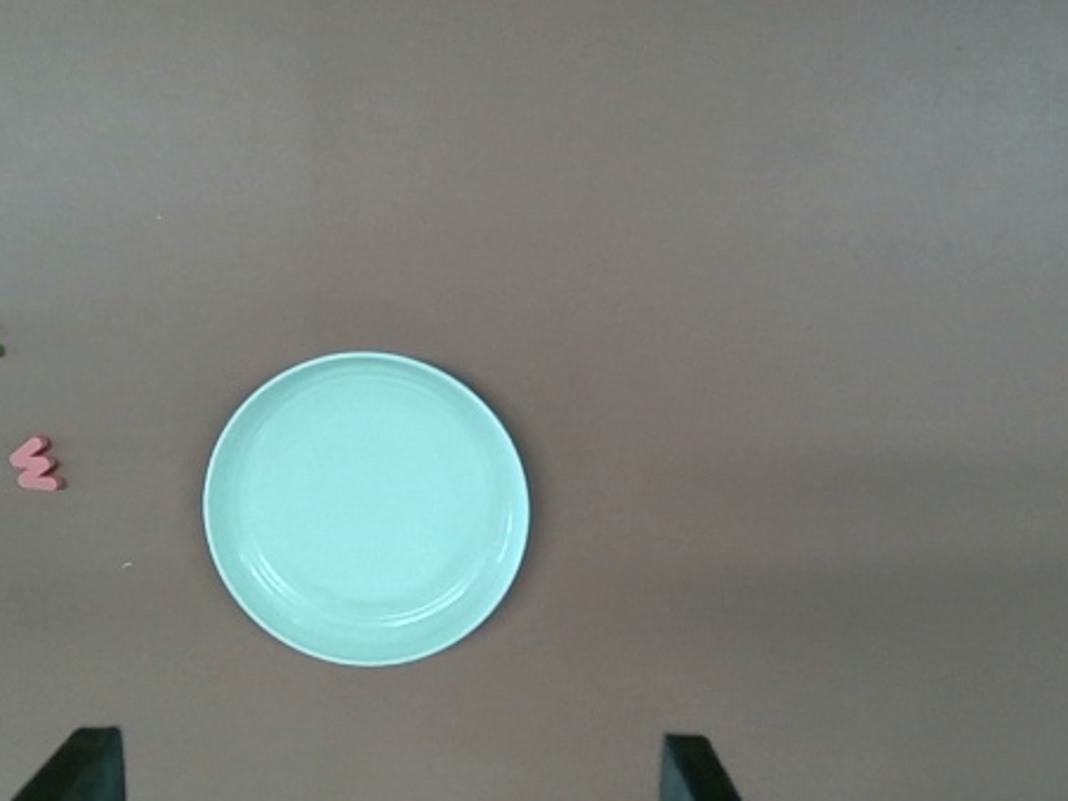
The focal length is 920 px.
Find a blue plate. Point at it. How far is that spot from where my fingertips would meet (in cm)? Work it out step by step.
Where the fingertips would meet: pixel (400, 755), depth ≈ 16.4 cm
Blue plate: pixel (364, 484), depth ≈ 57.4 cm
Forward = object depth - fingertip depth = 57.4 - 16.4 = 41.0 cm
Right of the fingertips ≈ -5.0 cm
Down from the fingertips ≈ -2.1 cm
Total distance = √(forward² + right² + down²) = √(41.0² + (-5.0)² + (-2.1)²) = 41.4 cm
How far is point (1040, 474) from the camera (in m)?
0.564
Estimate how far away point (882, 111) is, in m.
0.529
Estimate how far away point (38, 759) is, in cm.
62.4
